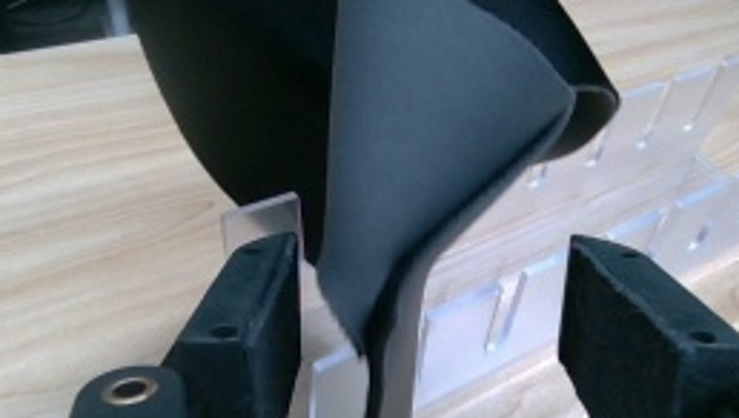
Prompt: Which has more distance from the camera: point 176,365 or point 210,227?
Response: point 210,227

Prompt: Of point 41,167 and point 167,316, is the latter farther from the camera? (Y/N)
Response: N

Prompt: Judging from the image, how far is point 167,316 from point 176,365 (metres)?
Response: approx. 0.188 m

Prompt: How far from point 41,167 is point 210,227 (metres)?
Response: approx. 0.095 m

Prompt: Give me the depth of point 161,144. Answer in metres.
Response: approx. 0.331 m

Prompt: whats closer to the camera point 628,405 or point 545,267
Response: point 628,405

